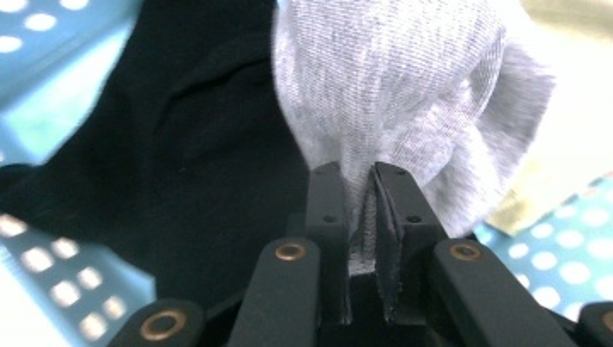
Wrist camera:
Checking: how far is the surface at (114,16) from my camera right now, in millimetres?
158
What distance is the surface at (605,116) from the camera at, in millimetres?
164
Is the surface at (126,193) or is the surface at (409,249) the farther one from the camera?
surface at (126,193)
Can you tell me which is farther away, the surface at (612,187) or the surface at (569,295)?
surface at (612,187)
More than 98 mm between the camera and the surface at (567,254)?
yes
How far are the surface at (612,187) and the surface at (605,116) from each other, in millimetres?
33
